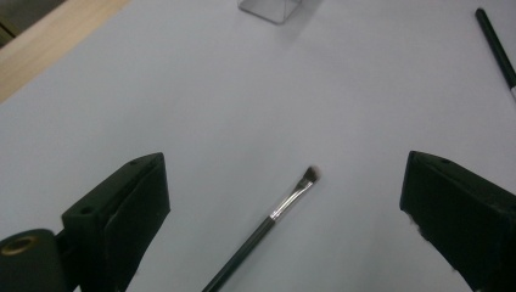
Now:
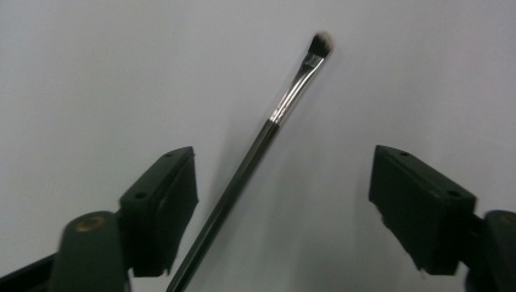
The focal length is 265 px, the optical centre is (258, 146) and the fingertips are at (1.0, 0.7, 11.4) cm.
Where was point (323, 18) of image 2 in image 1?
[315, 157]
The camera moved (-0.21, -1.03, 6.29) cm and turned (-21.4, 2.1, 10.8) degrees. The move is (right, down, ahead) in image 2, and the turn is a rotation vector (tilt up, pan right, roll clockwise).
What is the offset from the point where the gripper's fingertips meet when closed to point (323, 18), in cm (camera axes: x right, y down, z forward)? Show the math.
Same point in image 1: (315, 157)
Lens distortion: small
Corrected for the turn = (315, 157) rotated by (21.4, -2.1, -10.8) degrees = (300, 45)
Disparity in y = 45 - 18 = 27 px
Pixels from centre = 45 - 146 = -101 px
Depth = (focal length * move down - pixels from centre * move ahead) / disparity = (265 * (-1.03) - (-101) * 6.29) / 27 = (-272.95 - (-635.29)) / 27 = 362.34 / 27 = 13.4 cm
Right of the camera = (x - centre x) * depth / focal length = (323 - 258) * 13.4 / 265 = 3.3 cm
Down from the camera = (y - centre y) * depth / focal length = (18 - 146) * 13.4 / 265 = -6.5 cm
Offset = (right, down, depth) - fingertips = (3.3, -6.5, 13.4) - (1.0, 0.7, 11.4) = (2.3, -7.2, 2.0) cm
Would the fingertips close on that exact spot? no
